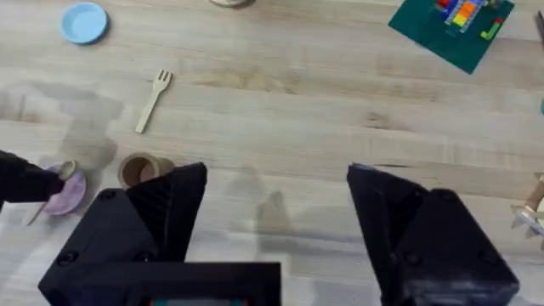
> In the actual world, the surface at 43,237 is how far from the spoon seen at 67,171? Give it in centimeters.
10.5 centimeters
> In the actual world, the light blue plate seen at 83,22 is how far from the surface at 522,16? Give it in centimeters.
75.7 centimeters
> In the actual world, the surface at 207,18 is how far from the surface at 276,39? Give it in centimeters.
12.7 centimeters
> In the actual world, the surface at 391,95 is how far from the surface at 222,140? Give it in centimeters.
28.3 centimeters
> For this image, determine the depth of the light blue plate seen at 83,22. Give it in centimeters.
53.7 centimeters
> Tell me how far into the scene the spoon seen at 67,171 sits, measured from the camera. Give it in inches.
18.4 inches
